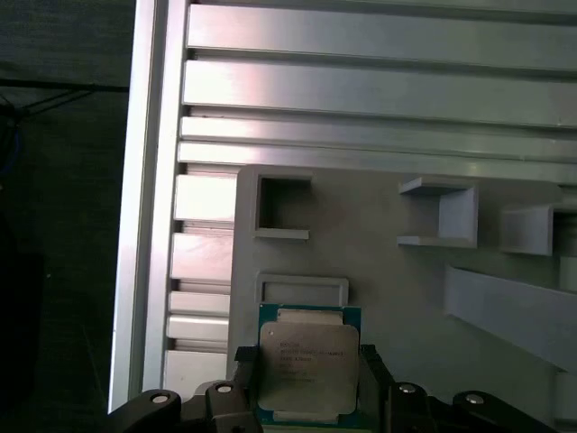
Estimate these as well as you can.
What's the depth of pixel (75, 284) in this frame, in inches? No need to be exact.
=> 42 in
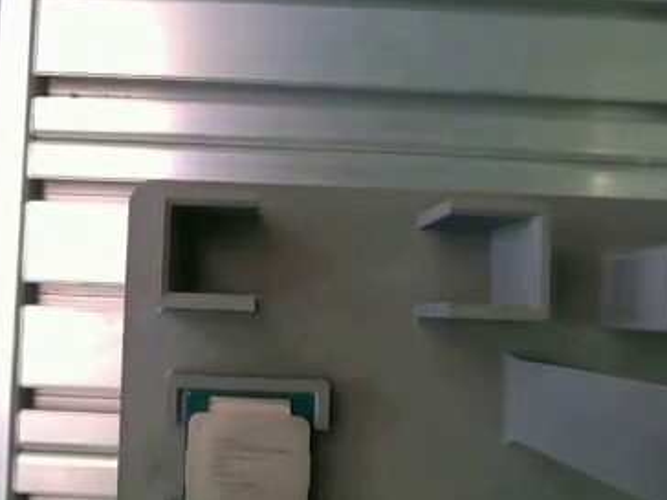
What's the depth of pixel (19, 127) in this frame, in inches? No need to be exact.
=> 11 in
